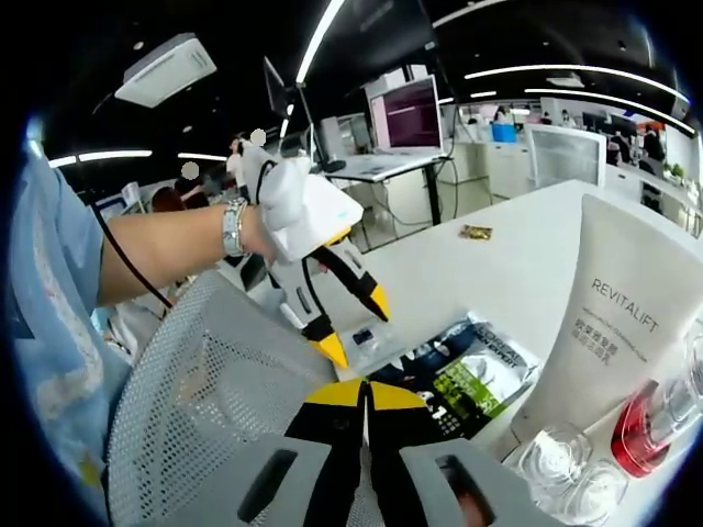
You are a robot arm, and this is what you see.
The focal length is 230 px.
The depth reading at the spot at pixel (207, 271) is 18cm.
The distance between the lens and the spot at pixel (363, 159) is 77cm.
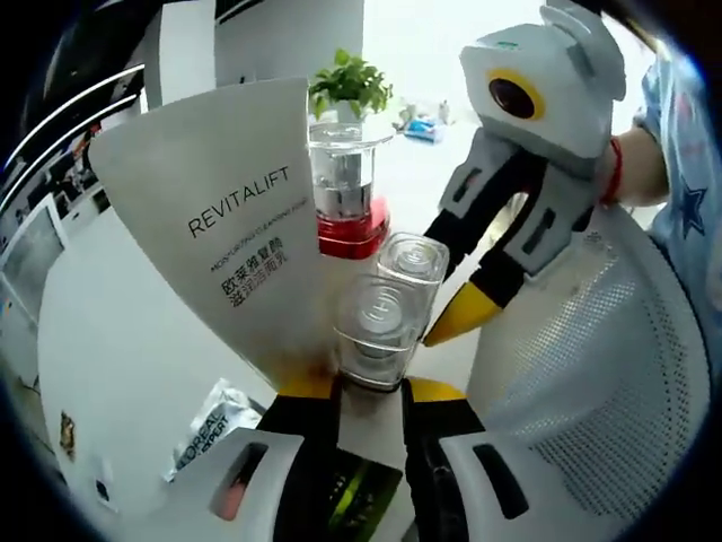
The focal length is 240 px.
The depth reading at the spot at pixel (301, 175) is 6cm.
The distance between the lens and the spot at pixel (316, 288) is 9cm.
